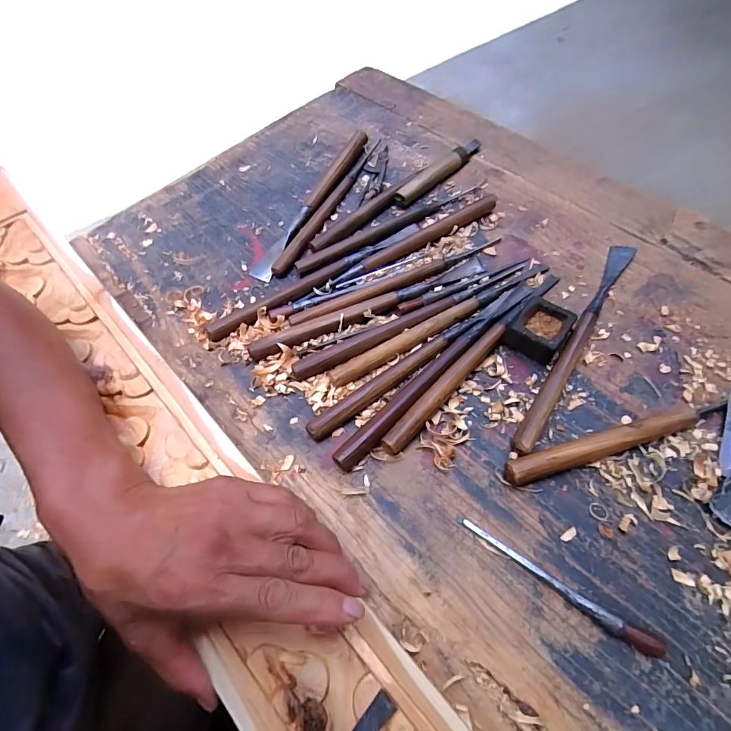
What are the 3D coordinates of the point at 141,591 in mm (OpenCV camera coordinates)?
(-124, 125, 232)

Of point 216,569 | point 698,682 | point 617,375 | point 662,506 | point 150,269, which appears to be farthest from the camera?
point 150,269

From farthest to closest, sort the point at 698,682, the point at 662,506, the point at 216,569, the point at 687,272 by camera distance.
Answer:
the point at 687,272, the point at 662,506, the point at 698,682, the point at 216,569

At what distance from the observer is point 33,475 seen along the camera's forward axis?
27.4 cm

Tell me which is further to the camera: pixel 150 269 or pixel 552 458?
pixel 150 269

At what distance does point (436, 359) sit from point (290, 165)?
0.357 metres

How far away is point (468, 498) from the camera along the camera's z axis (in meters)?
0.329

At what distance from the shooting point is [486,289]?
427mm

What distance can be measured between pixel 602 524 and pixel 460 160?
17.23 inches

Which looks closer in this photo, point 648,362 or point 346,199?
point 648,362

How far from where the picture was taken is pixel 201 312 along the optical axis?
0.435 m

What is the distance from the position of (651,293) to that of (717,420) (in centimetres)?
13.5

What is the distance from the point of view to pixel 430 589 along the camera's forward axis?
0.982 ft

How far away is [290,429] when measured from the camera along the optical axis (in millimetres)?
367

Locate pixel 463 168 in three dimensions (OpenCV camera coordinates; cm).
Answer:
(12.3, -24.8, 52.8)

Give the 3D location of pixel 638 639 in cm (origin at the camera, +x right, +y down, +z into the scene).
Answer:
(17.5, 17.5, 26.9)

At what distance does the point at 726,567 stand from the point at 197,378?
1.460 ft

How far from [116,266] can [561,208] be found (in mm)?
514

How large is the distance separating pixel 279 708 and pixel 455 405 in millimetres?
245

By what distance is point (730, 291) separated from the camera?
41.0 cm

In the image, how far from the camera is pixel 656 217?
0.464 metres

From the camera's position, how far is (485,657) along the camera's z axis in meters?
0.278
